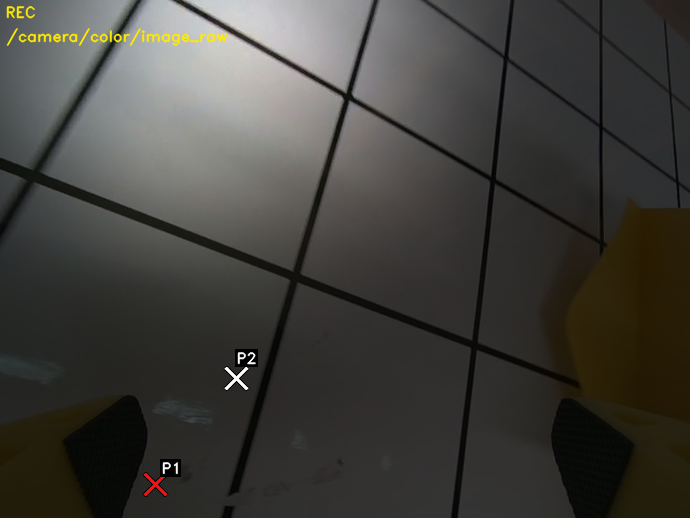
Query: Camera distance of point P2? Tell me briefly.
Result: Measured from the camera, point P2 is 6.3 in away.
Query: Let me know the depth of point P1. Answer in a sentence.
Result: The camera's distance to point P1 comes out to 5.5 in.
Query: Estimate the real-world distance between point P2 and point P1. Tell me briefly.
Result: Point P2 and point P1 are 1.6 in apart.
